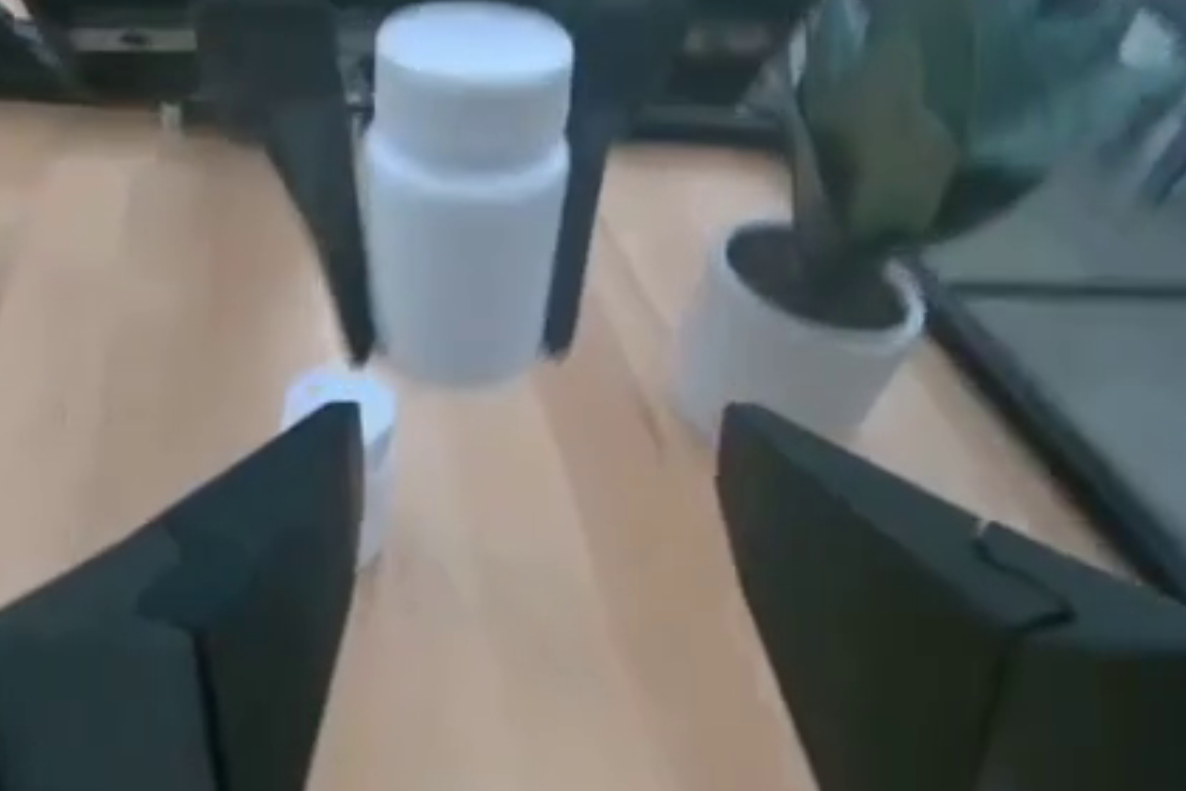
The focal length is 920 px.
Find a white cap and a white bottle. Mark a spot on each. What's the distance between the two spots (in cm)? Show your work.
White cap: pixel (474, 54), depth ≈ 15.7 cm
White bottle: pixel (469, 156), depth ≈ 15.6 cm
Difference in the image plane ≈ 1.8 cm
Depth difference = 15.7 − 15.6 = 0.1 cm
Total distance = √(difference in the image plane² + depth difference²) = √(1.8² + 0.1²) = 1.8 cm
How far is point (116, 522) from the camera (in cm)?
32.4
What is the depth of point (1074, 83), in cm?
31.1
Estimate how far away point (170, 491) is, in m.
0.337
